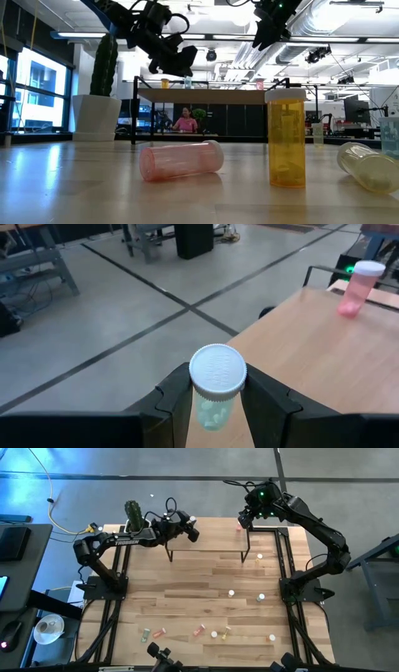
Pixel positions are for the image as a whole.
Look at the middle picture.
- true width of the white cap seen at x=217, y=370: 2.5cm
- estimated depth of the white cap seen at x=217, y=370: 9.0cm
